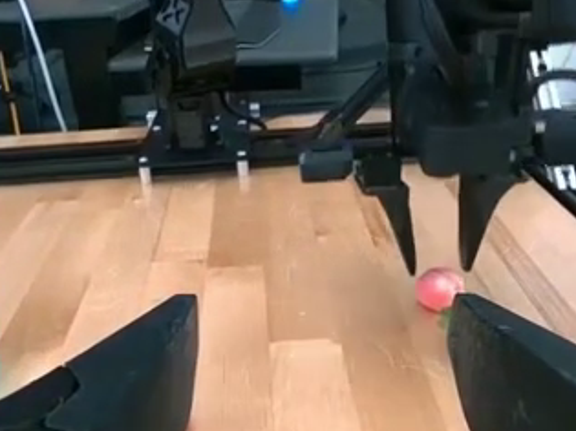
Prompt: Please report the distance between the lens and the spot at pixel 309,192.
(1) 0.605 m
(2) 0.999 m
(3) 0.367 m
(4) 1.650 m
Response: 1

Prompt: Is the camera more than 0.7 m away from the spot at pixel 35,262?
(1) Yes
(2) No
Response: 2

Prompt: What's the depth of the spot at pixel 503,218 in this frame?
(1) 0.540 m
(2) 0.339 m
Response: 1

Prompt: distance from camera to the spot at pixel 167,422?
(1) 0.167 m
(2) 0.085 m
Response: 2

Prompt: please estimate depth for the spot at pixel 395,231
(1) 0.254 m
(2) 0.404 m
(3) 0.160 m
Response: 2

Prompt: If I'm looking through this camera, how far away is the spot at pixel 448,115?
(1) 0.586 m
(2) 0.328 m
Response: 2

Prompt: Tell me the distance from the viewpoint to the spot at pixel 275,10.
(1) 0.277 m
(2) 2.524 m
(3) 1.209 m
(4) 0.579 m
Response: 3

